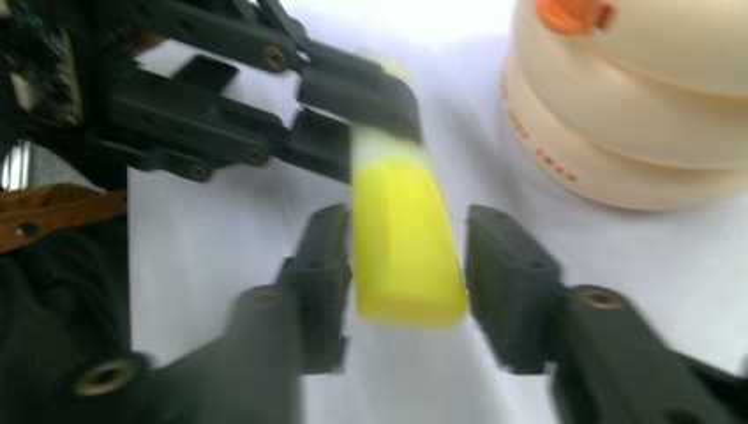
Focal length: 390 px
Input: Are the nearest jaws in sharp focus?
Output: no, they are blurry
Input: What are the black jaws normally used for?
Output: gripping and holding objects
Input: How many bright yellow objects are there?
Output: one
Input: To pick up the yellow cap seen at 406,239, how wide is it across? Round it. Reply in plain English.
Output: Best guess: 0.02 meters.
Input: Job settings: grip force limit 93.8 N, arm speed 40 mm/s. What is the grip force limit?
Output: 93.8 N
